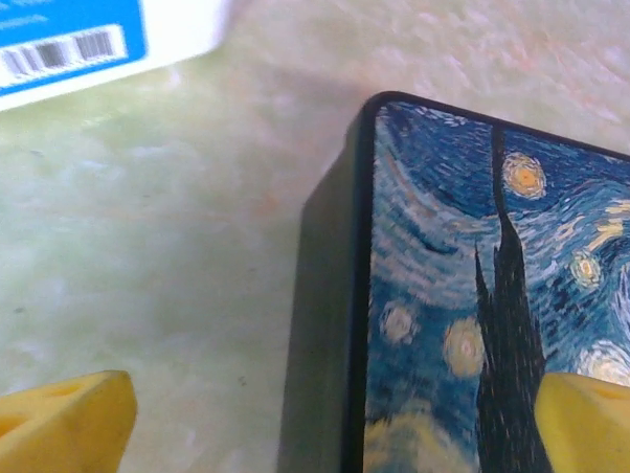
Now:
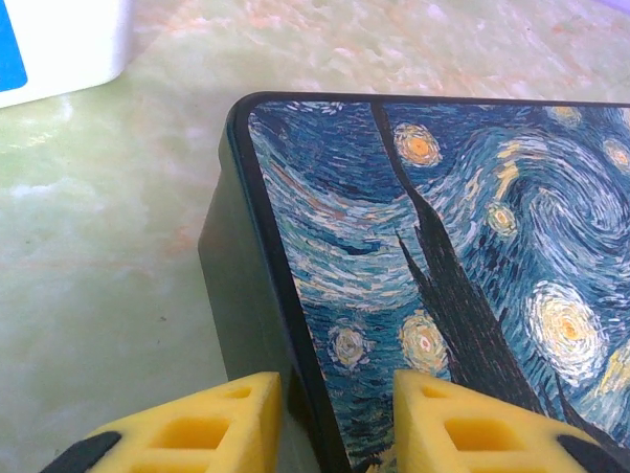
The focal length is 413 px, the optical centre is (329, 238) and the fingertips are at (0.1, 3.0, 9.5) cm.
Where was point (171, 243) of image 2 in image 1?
[260, 203]
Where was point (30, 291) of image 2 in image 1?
[149, 238]
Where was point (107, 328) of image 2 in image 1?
[206, 273]
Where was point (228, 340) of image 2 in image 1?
[303, 292]
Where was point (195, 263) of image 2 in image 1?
[283, 223]
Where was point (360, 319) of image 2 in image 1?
[416, 305]
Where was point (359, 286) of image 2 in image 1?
[425, 278]
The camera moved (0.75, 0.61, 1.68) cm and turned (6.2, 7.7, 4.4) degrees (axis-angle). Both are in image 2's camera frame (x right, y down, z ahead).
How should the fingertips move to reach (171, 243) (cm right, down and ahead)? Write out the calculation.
In image 1: (260, 203)
Lens distortion: small
Without the rotation = (260, 203) rotated by (-6.2, -7.7, -4.4) degrees = (201, 255)
Parallax in x = 201 - 171 = 30 px
Pixels from centre = 201 - 329 = -128 px
Depth = (focal length * move right - pixels from centre * move ahead) / parallax = (413 * 0.75 - (-128) * 1.68) / 30 = (309.75 - (-215.04)) / 30 = 524.79 / 30 = 17.5 cm
Right of the camera = (x - centre x) * depth / focal length = (171 - 329) * 17.5 / 413 = -6.7 cm
Down from the camera = (y - centre y) * depth / focal length = (243 - 238) * 17.5 / 413 = 0.2 cm
Offset = (right, down, depth) - fingertips = (-6.7, 0.2, 17.5) - (0.1, 3.0, 9.5) = (-6.8, -2.8, 8.0) cm
Is that point where the fingertips would close? no
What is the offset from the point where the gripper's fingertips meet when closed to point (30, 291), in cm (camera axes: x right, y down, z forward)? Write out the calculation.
In image 1: (149, 238)
Lens distortion: small
Without the rotation = (149, 238) rotated by (-6.2, -7.7, -4.4) degrees = (79, 302)
Parallax in x = 79 - 30 = 49 px
Pixels from centre = 79 - 329 = -250 px
Depth = (focal length * move right - pixels from centre * move ahead) / parallax = (413 * 0.75 - (-250) * 1.68) / 49 = (309.75 - (-420)) / 49 = 729.75 / 49 = 14.9 cm
Right of the camera = (x - centre x) * depth / focal length = (30 - 329) * 14.9 / 413 = -10.8 cm
Down from the camera = (y - centre y) * depth / focal length = (291 - 238) * 14.9 / 413 = 1.9 cm
Offset = (right, down, depth) - fingertips = (-10.8, 1.9, 14.9) - (0.1, 3.0, 9.5) = (-10.9, -1.1, 5.4) cm
Is that point where the fingertips would close? no
